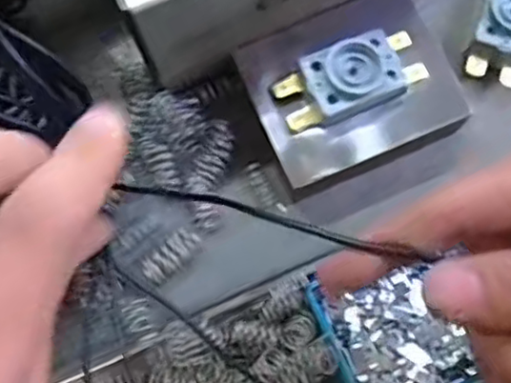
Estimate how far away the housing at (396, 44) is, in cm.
26.6
